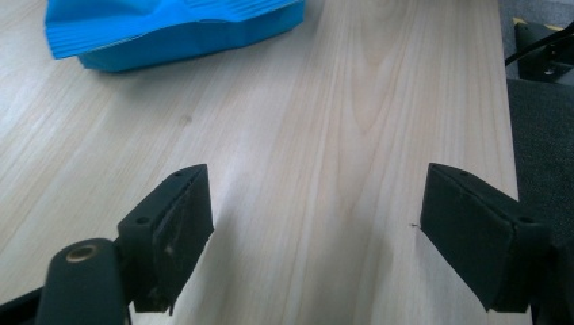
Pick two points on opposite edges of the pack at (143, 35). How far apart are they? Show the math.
Actual size ≈ 10.1 cm
Edge pixels: (46, 35), (274, 35)
Size in the image = 274 − 46 = 228 px
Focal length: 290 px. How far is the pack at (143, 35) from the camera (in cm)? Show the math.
Depth = focal length × actual size / size in the image = 290 × 10.1 / 228 = 12.8 cm
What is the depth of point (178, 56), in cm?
14.6
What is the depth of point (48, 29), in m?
0.119
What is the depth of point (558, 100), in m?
0.242
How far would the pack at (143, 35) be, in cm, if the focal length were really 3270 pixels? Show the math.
Depth = focal length × actual size / size in the image = 3270 × 10.1 / 228 = 144.9 cm
